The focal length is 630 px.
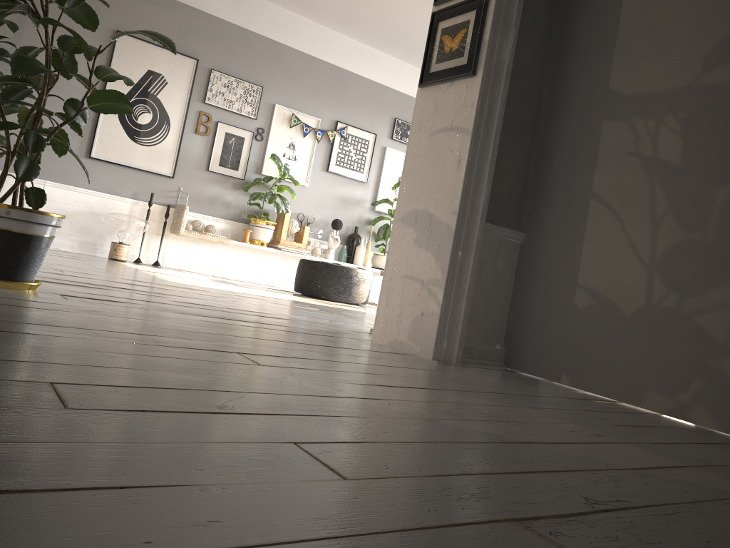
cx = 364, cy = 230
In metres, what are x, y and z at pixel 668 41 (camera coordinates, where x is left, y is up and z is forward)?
(-1.16, 0.73, 2.42)

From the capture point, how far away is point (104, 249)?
598cm

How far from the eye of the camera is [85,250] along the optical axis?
19.3 feet

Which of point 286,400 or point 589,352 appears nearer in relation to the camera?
point 286,400

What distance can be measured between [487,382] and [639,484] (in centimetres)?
101

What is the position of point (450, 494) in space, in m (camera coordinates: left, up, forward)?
(-0.12, -0.37, 0.88)

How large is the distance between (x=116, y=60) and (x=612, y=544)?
6.13 meters

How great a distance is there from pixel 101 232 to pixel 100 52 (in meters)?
3.93

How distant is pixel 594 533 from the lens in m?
0.84

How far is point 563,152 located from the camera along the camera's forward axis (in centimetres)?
273

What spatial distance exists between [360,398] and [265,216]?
5.34 meters

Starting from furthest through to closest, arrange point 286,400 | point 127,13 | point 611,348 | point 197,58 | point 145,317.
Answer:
point 197,58 > point 127,13 > point 611,348 > point 145,317 > point 286,400

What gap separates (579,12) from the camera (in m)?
2.80

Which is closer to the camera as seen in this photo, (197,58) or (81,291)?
(81,291)

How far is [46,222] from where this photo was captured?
2.30 metres

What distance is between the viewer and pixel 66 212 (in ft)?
19.0

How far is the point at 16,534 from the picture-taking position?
0.56 m

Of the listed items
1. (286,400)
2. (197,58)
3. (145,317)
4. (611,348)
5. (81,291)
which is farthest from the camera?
(197,58)

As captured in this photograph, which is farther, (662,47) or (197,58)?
(197,58)

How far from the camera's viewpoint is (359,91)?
7.54 meters

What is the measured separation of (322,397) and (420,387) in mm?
463

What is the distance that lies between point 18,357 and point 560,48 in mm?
2493

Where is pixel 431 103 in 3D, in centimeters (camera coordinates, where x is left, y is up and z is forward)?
(-30, 57, 282)
